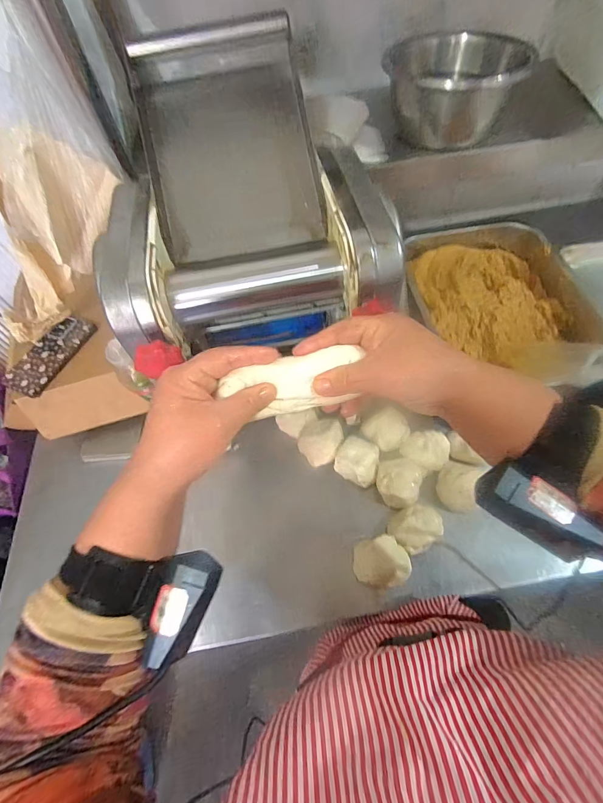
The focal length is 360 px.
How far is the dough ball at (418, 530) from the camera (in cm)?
51.3
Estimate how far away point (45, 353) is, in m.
0.632
